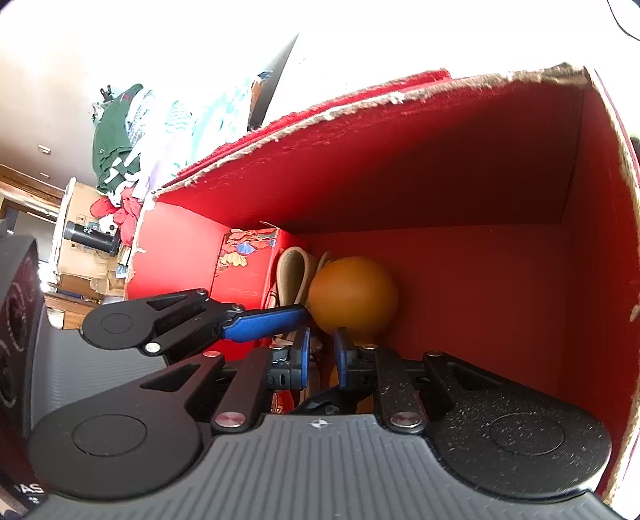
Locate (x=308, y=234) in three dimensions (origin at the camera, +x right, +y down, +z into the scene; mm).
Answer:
(-12, -24, 266)

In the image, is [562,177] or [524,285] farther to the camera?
[524,285]

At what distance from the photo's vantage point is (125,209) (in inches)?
20.97

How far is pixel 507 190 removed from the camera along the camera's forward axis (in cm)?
13.7

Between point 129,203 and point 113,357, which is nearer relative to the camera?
point 113,357

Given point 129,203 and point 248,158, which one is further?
point 129,203

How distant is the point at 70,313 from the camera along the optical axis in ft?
5.787

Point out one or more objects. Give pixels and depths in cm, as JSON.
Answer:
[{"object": "orange gourd", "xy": [352, 291], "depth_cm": 17.4}]

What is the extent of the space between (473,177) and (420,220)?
0.069 meters

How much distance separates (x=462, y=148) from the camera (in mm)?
116

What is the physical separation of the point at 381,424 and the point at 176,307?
14.8 centimetres

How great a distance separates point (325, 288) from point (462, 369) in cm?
11.1

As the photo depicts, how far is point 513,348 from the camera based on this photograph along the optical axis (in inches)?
6.00

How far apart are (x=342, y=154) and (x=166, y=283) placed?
0.638 ft

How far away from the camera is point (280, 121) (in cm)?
13.2

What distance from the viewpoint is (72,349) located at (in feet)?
0.342

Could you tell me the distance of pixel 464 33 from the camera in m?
0.233

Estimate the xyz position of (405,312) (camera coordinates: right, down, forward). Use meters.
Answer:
(0.059, 0.036, 0.205)
